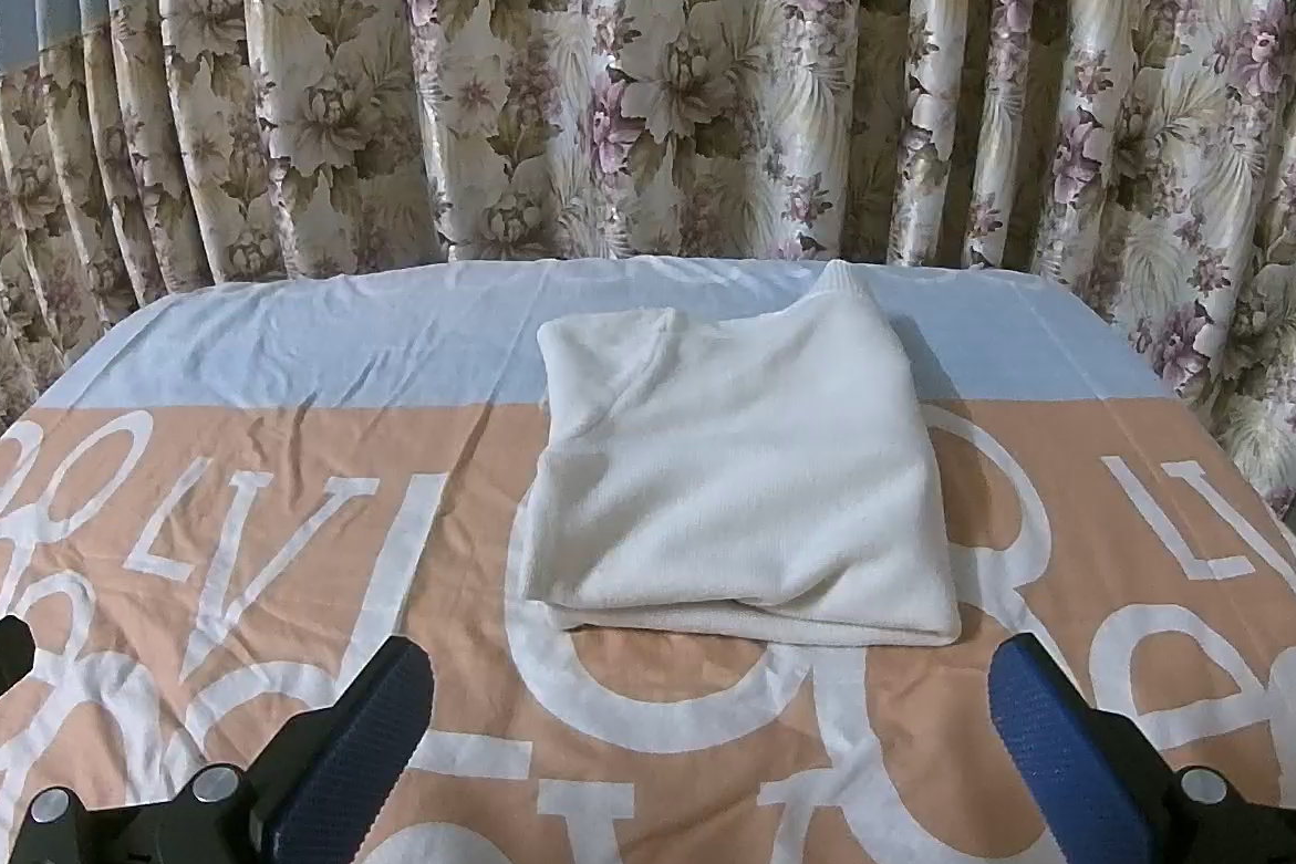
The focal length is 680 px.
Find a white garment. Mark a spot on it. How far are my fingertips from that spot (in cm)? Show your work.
Where the fingertips would meet: at (709, 638), depth ≈ 12.9 cm
White garment: at (743, 479), depth ≈ 30.4 cm
Forward = object depth − fingertip depth = 30.4 − 12.9 = 17.5 cm
Right of the fingertips ≈ 1.6 cm
Down from the fingertips ≈ -2.3 cm
Distance = √(forward² + right² + down²) = √(17.5² + 1.6² + (-2.3)²) = 17.7 cm
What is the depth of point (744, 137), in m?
0.77
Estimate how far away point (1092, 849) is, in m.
0.07
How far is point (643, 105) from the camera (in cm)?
66.7
